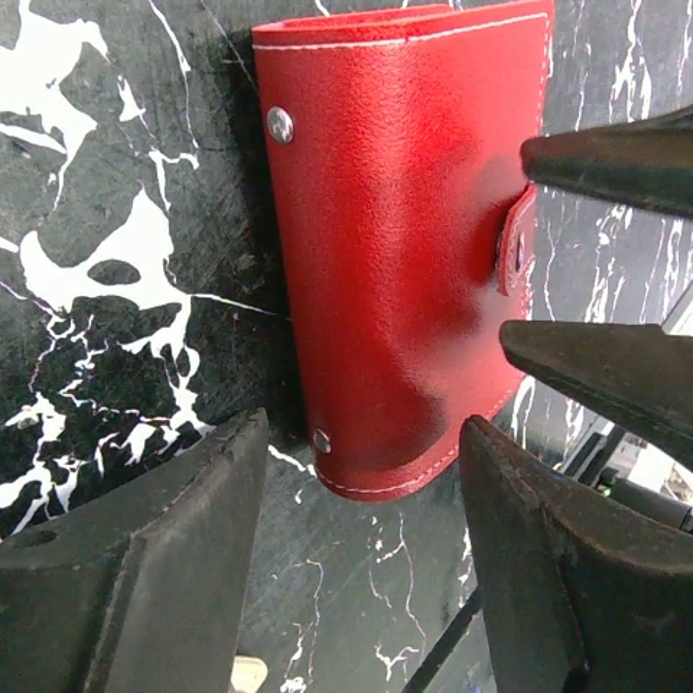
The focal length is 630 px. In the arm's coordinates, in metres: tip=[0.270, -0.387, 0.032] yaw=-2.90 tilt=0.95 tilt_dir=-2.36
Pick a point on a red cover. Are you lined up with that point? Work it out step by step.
Red cover: pixel (407, 87)
Spot straight below the gripper: (358, 426)
Offset right in the image ≈ -0.003 m
Offset up in the image ≈ 0.075 m
Image right, in the arm's axes = (cos(yaw), sin(yaw)) = (cos(-2.90), sin(-2.90)) = (-0.971, -0.239)
Image up, in the arm's axes = (-sin(yaw), cos(yaw)) = (0.239, -0.971)
Move = offset right × image right + offset up × image up = -0.003 × (-0.971, -0.239) + 0.075 × (0.239, -0.971) = (0.021, -0.072) m
Target = tip + move = (0.270, -0.387) + (0.021, -0.072) = (0.291, -0.459) m
Length of the move = √(0.021² + (-0.072)²) = 0.075 m
Lined up (within 0.02 m)? 0.075 ≥ 0.02, so no
